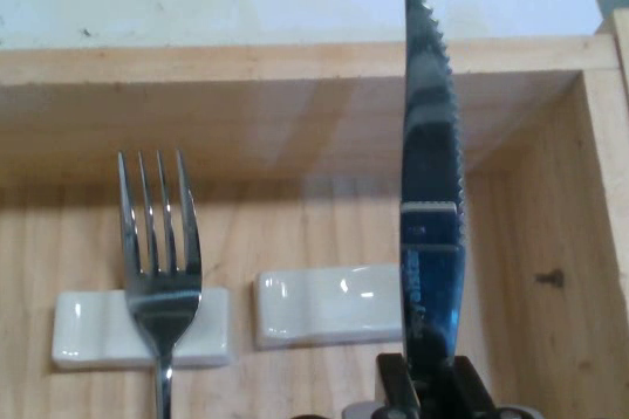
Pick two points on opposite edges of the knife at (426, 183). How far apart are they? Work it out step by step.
Physical size ≈ 1.4 cm
Edge pixels: (402, 184), (463, 182)
Apparent size = √((463 - 402)² + (184 - 182)²) = 61 px
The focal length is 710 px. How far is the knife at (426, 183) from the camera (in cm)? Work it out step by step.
Distance = focal length · physical size / apparent size = 710 · 1.4 / 61 = 16.3 cm
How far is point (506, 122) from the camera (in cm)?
29.9
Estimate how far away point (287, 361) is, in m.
0.319
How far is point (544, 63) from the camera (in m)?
0.264
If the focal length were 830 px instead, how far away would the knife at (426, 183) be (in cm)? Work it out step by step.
Distance = focal length · physical size / apparent size = 830 · 1.4 / 61 = 19.0 cm
